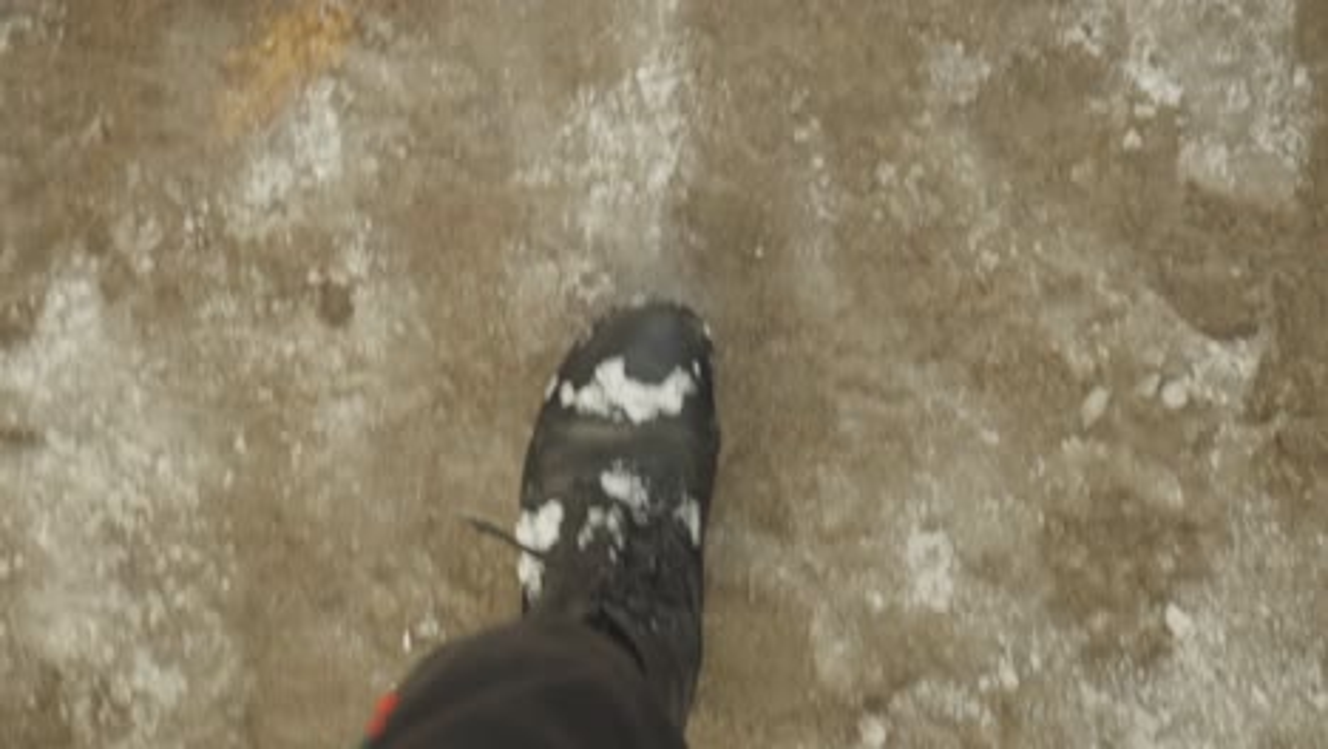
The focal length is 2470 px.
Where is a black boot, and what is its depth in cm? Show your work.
Pixel: (625, 492)
Opposite edges: (631, 310), (676, 724)
Size in pixels = √((676 - 631)² + (724 - 310)²) = 416 px
Physical size ≈ 25.0 cm
Distance = focal length × physical size / size in pixels = 2470 × 25.0 / 416 = 148.4 cm
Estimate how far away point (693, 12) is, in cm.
150.4
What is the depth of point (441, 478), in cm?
150.5
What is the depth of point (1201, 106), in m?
1.478
